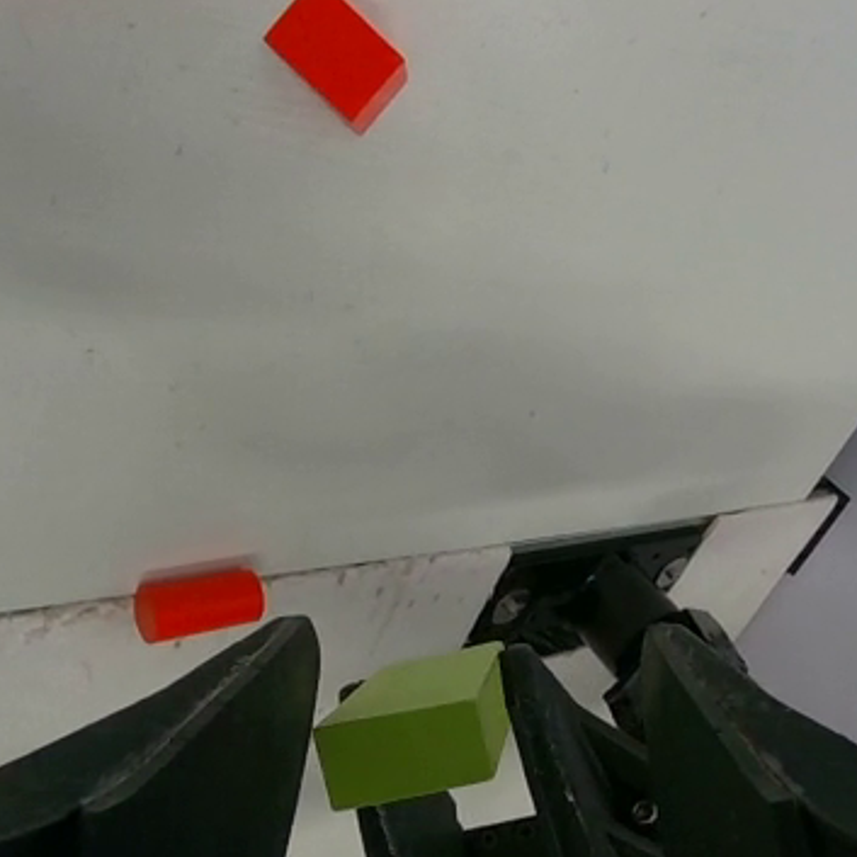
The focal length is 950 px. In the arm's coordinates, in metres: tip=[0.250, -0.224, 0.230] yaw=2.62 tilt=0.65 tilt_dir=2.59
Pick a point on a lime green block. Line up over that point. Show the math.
Lime green block: pixel (423, 727)
Spot straight below the gripper: (30, 102)
Offset right in the picture ~ -0.016 m (measured in the arm's xy plane; from this camera angle, the point appears right of the landing spot)
Offset up in the picture ~ 0.002 m
Picture right, in the arm's axes = (cos(yaw), sin(yaw)) = (cos(2.62), sin(2.62)) = (-0.867, 0.498)
Picture up, in the arm's axes = (-sin(yaw), cos(yaw)) = (-0.498, -0.867)
Move = offset right * picture right + offset up * picture up = -0.016 * (-0.867, 0.498) + 0.002 * (-0.498, -0.867) = (0.013, -0.010) m
New position = tip + move = (0.250, -0.224) + (0.013, -0.010) = (0.263, -0.234) m
Distance to move = sqrt(0.013**2 + (-0.010)**2) = 0.016 m
Already lined up (within 0.02 m)? 0.016 < 0.02, so yes
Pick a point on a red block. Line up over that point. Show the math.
Red block: pixel (321, 35)
Spot straight below the gripper: (30, 102)
Offset right in the picture ~ 0.083 m
Offset up in the picture ~ -0.001 m
Picture right, in the arm's axes = (cos(yaw), sin(yaw)) = (cos(2.62), sin(2.62)) = (-0.867, 0.498)
Picture up, in the arm's axes = (-sin(yaw), cos(yaw)) = (-0.498, -0.867)
Move = offset right * picture right + offset up * picture up = 0.083 * (-0.867, 0.498) + (-0.001) * (-0.498, -0.867) = (-0.071, 0.042) m
New position = tip + move = (0.250, -0.224) + (-0.071, 0.042) = (0.179, -0.182) m
Distance to move = sqrt((-0.071)**2 + 0.042**2) = 0.082 m
Already lined up (within 0.02 m)? 0.082 >= 0.02, so no
